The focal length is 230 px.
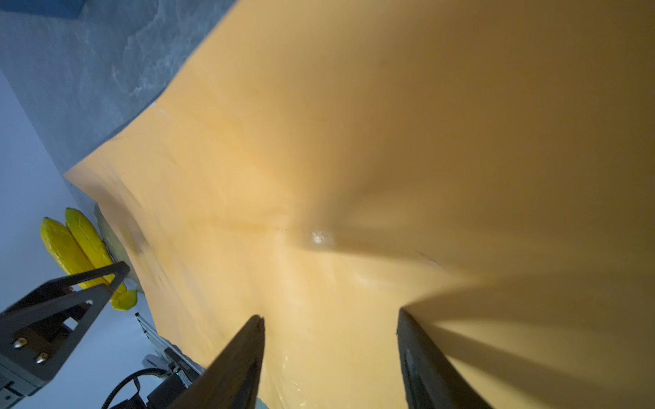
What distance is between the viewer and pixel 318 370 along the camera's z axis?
0.484 ft

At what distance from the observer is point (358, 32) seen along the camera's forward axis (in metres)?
0.063

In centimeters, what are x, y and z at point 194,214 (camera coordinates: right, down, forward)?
(-9.4, 1.1, 15.7)

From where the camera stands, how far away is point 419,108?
0.063 meters

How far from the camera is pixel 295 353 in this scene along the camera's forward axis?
0.511ft

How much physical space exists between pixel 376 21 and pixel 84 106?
1.029ft

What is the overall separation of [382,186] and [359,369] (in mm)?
100

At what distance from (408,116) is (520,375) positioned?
86 mm

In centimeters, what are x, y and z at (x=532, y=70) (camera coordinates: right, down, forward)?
(4.3, -2.5, 4.9)

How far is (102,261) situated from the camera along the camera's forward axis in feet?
1.604

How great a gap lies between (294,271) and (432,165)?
0.086 meters

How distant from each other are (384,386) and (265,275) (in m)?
0.082

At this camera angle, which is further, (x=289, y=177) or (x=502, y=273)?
(x=289, y=177)

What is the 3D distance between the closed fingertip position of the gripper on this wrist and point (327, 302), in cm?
2.2

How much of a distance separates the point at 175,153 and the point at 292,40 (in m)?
0.118

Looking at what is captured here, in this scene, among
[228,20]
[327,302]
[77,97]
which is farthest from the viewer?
[77,97]

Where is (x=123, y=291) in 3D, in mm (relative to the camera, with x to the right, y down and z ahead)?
(-437, 186, 481)

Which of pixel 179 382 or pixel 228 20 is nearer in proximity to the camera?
pixel 228 20

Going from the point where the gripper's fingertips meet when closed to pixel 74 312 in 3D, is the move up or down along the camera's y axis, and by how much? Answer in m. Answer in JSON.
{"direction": "down", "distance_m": 0.060}

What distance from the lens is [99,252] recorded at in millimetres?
482

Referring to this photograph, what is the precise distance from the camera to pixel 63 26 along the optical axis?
190mm

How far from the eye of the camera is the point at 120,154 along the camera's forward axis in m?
0.218

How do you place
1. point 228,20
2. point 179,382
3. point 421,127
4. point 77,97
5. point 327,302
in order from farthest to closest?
point 179,382, point 77,97, point 327,302, point 228,20, point 421,127

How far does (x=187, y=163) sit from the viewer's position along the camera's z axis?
141mm

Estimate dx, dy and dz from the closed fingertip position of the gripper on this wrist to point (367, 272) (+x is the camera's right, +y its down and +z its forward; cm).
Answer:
(1.6, -2.1, 0.0)

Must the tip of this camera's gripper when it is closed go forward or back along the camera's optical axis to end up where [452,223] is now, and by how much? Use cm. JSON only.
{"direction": "back", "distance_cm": 2.5}

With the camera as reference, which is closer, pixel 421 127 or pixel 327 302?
pixel 421 127
